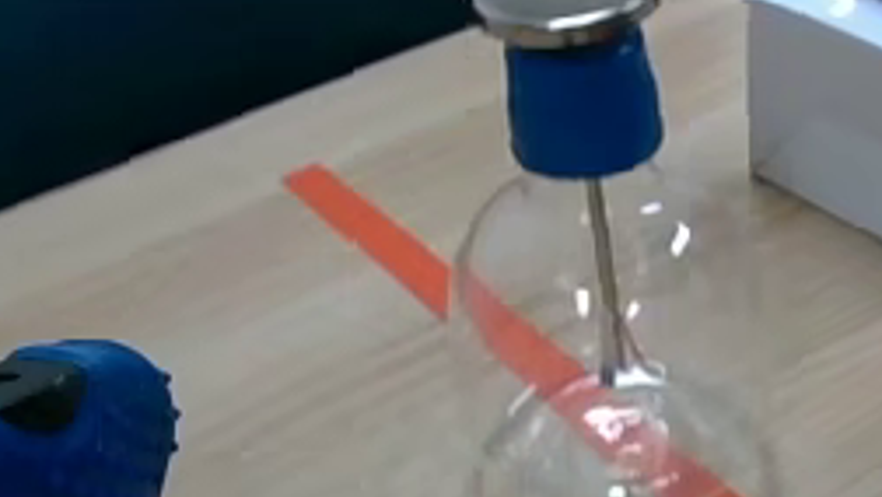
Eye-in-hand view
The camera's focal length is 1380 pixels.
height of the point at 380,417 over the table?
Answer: 0 mm.
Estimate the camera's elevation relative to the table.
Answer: 292 mm.
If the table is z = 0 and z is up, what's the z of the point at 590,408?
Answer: 47 mm.
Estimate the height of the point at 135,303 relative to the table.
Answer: 0 mm.
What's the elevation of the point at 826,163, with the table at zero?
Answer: 21 mm.
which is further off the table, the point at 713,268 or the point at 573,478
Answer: The point at 713,268.
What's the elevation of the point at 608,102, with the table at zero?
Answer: 129 mm.
